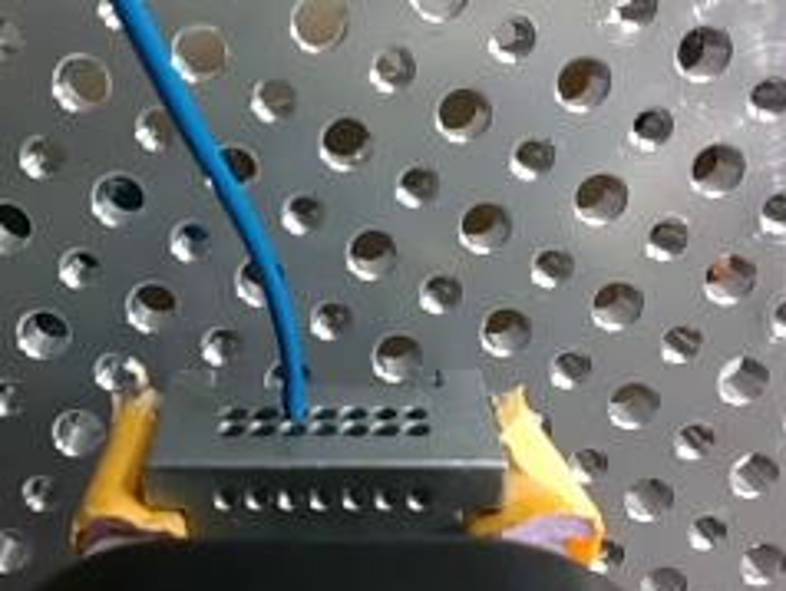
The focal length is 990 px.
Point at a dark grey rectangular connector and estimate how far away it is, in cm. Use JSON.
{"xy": [388, 463], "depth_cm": 11.3}
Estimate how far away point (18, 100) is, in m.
0.164
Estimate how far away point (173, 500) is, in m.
0.114
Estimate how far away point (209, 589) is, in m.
0.079
